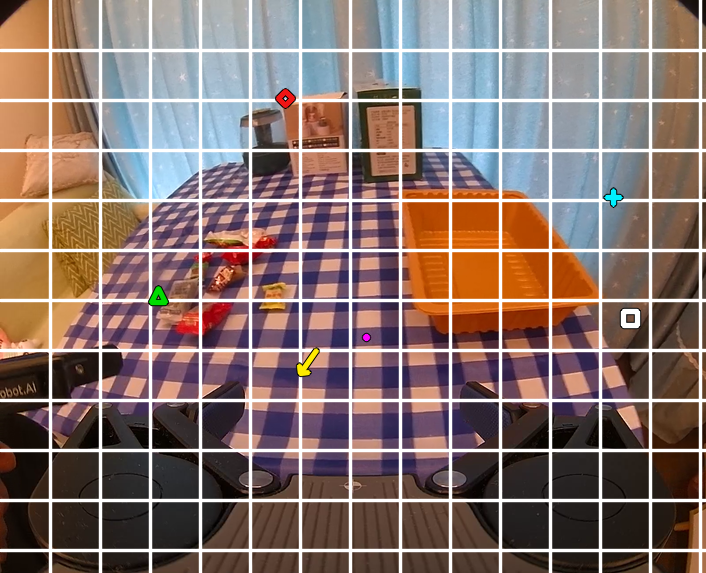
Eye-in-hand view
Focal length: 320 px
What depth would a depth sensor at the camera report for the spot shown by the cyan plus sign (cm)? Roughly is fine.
About 79 centimeters.
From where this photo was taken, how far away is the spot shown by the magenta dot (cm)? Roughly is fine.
About 37 centimeters.
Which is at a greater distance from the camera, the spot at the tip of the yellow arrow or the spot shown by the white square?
The spot shown by the white square.
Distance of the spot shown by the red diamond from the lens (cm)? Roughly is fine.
About 90 centimeters.
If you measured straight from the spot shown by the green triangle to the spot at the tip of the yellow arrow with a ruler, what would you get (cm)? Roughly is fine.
About 29 centimeters.
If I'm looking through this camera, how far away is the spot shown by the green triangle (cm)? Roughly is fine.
About 46 centimeters.
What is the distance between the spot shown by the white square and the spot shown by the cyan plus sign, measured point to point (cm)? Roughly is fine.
About 50 centimeters.
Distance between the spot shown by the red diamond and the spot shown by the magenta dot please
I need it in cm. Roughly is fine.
About 90 centimeters.
